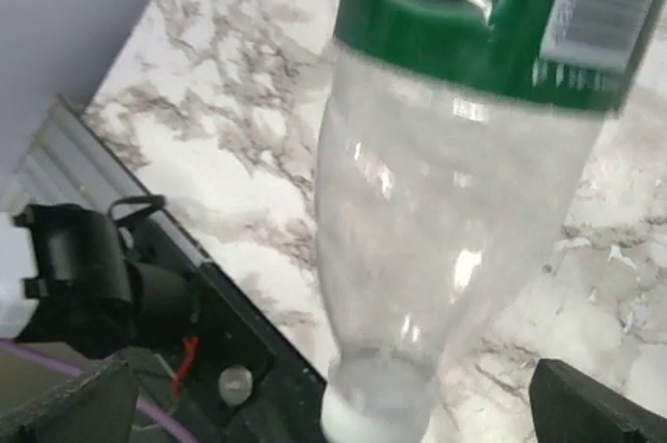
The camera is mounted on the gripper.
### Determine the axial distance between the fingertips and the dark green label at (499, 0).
33 mm

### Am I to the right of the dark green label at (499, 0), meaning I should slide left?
no

